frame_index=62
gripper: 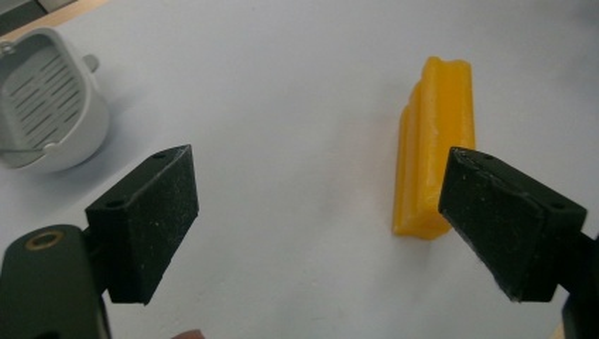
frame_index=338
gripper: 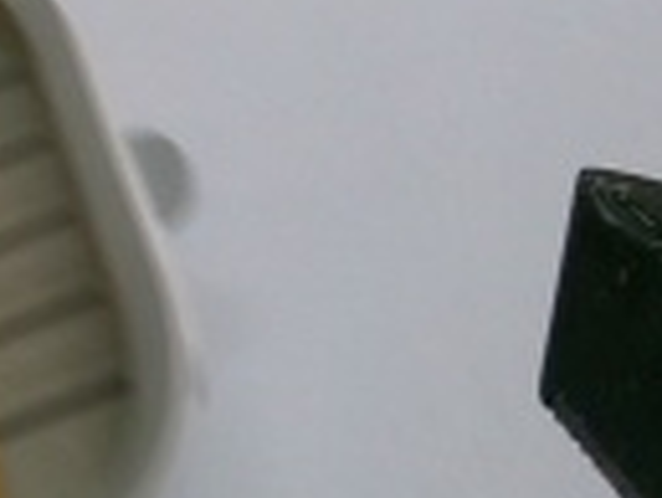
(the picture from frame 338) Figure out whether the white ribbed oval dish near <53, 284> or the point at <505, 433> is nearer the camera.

The white ribbed oval dish near <53, 284>.

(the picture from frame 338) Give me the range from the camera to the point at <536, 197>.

29.3 centimetres.

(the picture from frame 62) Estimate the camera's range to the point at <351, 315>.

19.5 centimetres.

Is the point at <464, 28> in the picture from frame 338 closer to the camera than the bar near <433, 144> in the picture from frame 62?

No.

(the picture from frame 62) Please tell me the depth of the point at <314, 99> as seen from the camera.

27.2 centimetres.

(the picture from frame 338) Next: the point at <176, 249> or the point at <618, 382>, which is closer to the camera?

The point at <618, 382>.

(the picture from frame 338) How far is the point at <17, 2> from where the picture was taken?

21.2 centimetres.

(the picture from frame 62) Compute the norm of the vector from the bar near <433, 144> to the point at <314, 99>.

12.3 centimetres.

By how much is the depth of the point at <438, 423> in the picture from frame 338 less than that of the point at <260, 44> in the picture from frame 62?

5.4 centimetres.

